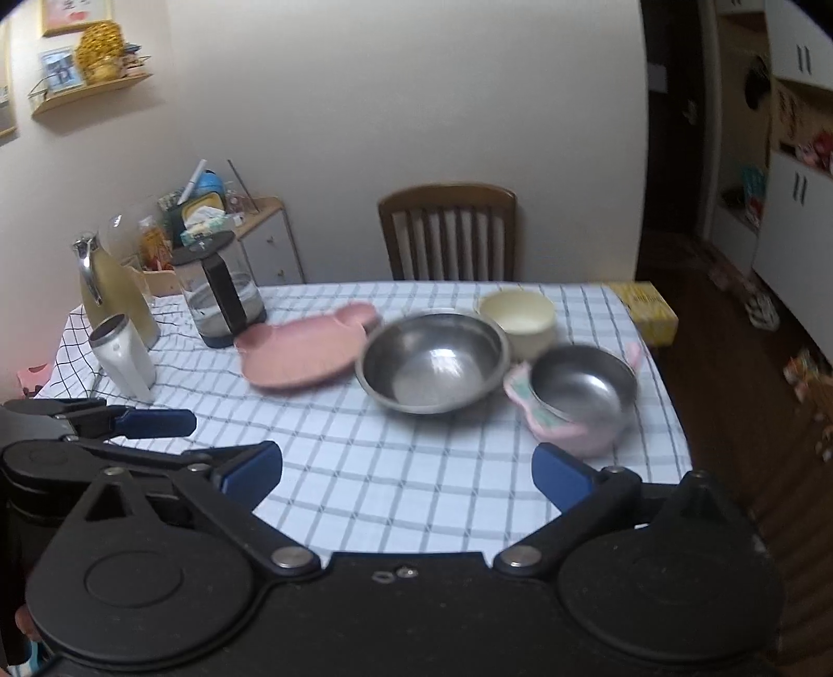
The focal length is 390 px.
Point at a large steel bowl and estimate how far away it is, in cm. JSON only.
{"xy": [435, 362], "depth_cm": 53.7}
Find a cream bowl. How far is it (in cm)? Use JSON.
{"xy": [521, 315], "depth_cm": 56.9}
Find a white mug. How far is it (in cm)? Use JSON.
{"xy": [122, 357], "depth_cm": 50.0}
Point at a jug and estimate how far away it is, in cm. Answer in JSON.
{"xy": [112, 289], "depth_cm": 59.5}
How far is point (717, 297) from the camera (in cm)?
178.2
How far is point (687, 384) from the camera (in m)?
1.346
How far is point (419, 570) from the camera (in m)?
0.054
